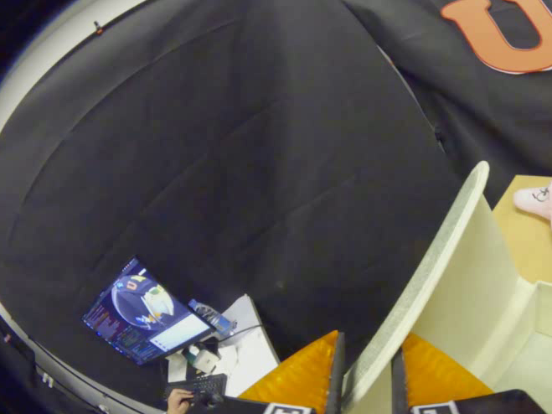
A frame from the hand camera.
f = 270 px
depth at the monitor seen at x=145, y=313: 75.4 centimetres
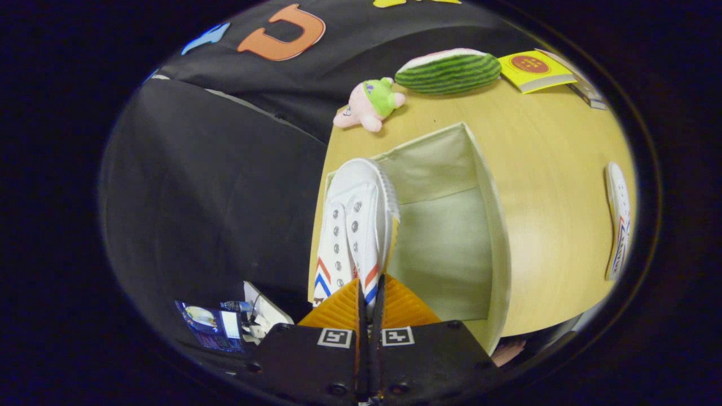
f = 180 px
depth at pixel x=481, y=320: 18.7 centimetres
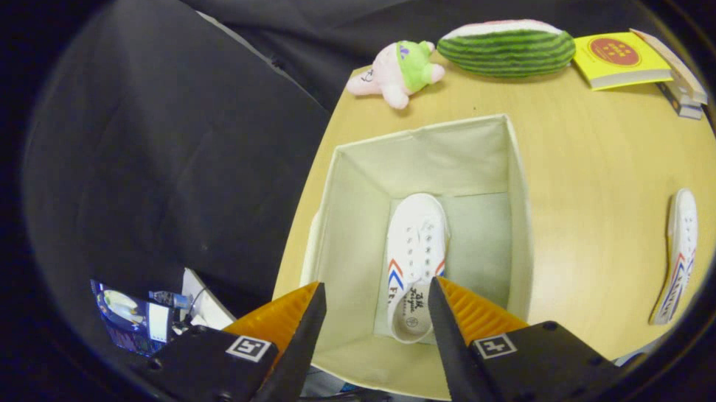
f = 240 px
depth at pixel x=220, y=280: 90.4 centimetres
